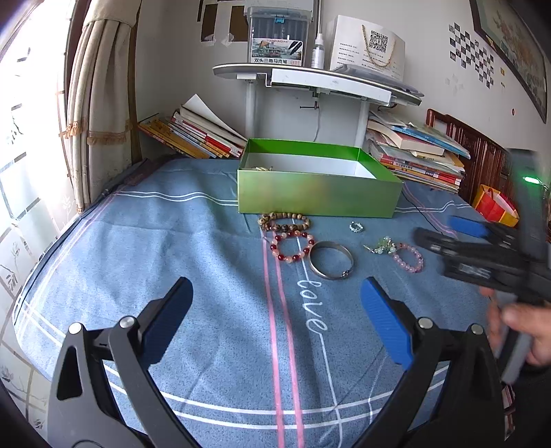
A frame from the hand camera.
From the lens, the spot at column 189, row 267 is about 0.23 m away.
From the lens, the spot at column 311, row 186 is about 0.31 m away.
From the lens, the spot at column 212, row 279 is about 0.22 m away.
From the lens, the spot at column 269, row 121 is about 0.63 m away.
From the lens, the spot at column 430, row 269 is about 0.24 m away.
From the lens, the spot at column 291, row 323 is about 0.18 m away.
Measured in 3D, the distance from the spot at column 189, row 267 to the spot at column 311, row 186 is 0.20 m.
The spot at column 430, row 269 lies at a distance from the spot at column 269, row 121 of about 0.60 m.
